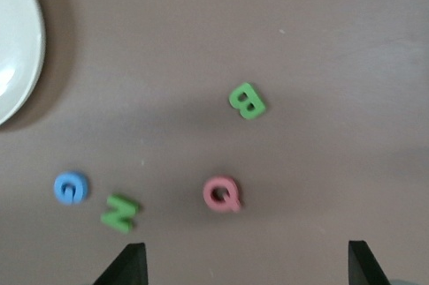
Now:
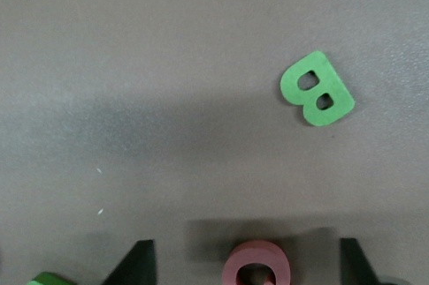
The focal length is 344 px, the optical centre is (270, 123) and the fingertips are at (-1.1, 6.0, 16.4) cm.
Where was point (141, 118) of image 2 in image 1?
[162, 115]
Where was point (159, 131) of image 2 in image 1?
[171, 121]
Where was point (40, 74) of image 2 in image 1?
[111, 93]
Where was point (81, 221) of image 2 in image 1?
[133, 168]
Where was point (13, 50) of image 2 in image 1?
[97, 80]
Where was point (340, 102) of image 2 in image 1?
[258, 108]
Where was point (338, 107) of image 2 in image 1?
[257, 110]
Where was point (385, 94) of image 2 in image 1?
[280, 104]
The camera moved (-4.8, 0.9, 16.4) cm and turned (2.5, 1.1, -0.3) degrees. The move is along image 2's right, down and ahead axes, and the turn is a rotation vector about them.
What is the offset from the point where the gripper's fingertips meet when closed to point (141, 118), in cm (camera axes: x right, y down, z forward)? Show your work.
Same point in image 1: (162, 115)
Lens distortion: small
With the camera's turn undone = (162, 115) rotated by (-2.5, -1.1, 0.3) degrees = (155, 129)
Shift in x = 155 − 141 = 14 px
Pixels from centre = 155 − 270 = -115 px
Depth = (focal length × move right − pixels from centre × move ahead) ÷ shift = (344 × (-4.8) − (-115) × 16.4) ÷ 14 = (-1651.2 − (-1886)) ÷ 14 = 234.8 ÷ 14 = 16.8 cm
Right of the camera = (x − centre x) × depth ÷ focal length = (141 − 270) × 16.8 ÷ 344 = -6.3 cm
Down from the camera = (y − centre y) × depth ÷ focal length = (118 − 123) × 16.8 ÷ 344 = -0.2 cm
Offset = (right, down, depth) − fingertips = (-6.3, -0.2, 16.8) − (-1.1, 6.0, 16.4) = (-5.2, -6.2, 0.4) cm
Between the fingers? no
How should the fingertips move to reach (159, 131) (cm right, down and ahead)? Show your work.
Same point in image 1: (171, 121)
Lens distortion: small
With the camera's turn undone = (171, 121) rotated by (-2.5, -1.1, 0.3) degrees = (164, 136)
Shift in x = 164 − 159 = 5 px, too small to triangulate
Estimated depth ≈ 16.4 cm
Right of the camera = (x − centre x) × depth ÷ focal length = (159 − 270) × 16.4 ÷ 344 = -5.3 cm
Down from the camera = (y − centre y) × depth ÷ focal length = (131 − 123) × 16.4 ÷ 344 = 0.4 cm
Offset = (right, down, depth) − fingertips = (-5.3, 0.4, 16.4) − (-1.1, 6.0, 16.4) = (-4.2, -5.6, 0.0) cm
Between the fingers? no
